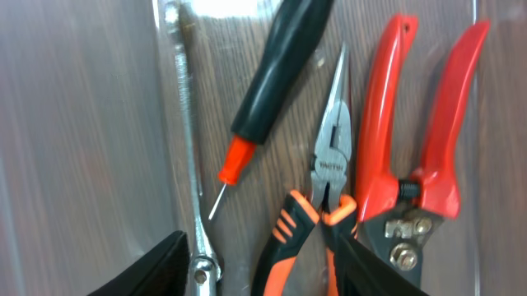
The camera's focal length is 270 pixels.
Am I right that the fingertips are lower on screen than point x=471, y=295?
no
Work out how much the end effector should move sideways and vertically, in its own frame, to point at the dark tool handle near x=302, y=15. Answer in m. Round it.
right by 0.02 meters, up by 0.08 meters
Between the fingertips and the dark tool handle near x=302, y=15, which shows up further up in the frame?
the dark tool handle near x=302, y=15
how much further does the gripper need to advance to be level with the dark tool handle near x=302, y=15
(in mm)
approx. 58 millimeters
